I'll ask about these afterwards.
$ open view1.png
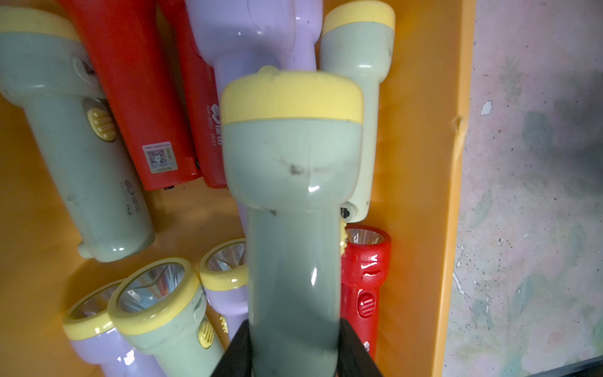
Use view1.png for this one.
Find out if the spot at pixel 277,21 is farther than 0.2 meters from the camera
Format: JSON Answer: {"result": false}
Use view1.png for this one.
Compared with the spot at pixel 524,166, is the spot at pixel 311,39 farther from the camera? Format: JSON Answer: {"result": false}
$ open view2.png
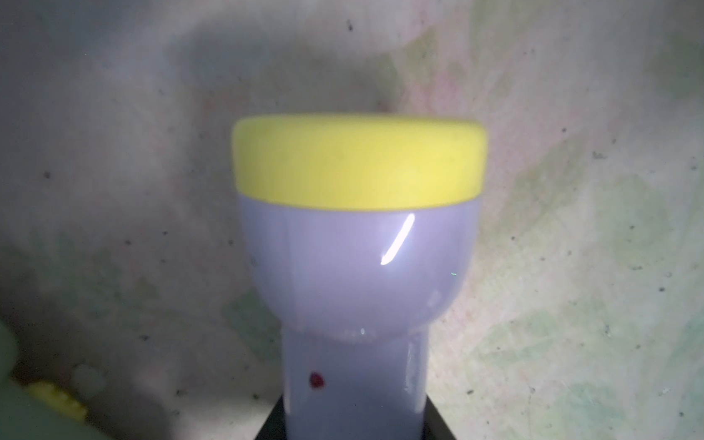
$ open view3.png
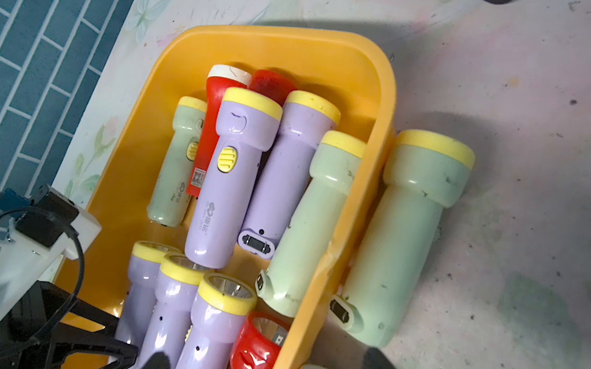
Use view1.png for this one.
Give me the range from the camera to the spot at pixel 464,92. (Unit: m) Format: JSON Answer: {"result_m": 0.101}
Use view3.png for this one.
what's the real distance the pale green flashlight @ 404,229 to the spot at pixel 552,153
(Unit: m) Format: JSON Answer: {"result_m": 0.096}
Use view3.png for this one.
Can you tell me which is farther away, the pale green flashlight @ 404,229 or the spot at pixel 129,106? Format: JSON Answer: {"result": "spot at pixel 129,106"}
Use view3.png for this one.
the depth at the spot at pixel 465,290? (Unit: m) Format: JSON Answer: {"result_m": 0.206}
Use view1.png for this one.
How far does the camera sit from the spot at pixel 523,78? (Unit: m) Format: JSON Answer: {"result_m": 0.188}
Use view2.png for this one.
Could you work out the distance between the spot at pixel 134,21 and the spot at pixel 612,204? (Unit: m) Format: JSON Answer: {"result_m": 0.146}
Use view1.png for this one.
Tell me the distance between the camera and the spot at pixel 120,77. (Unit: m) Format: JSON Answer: {"result_m": 0.109}
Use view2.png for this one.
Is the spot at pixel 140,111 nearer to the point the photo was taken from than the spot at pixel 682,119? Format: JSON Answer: {"result": true}
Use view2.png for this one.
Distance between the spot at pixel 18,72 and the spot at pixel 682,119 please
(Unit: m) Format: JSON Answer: {"result_m": 0.183}
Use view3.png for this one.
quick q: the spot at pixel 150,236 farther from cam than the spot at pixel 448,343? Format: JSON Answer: {"result": true}
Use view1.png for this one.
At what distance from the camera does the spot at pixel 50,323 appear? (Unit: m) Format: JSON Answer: {"result_m": 0.122}
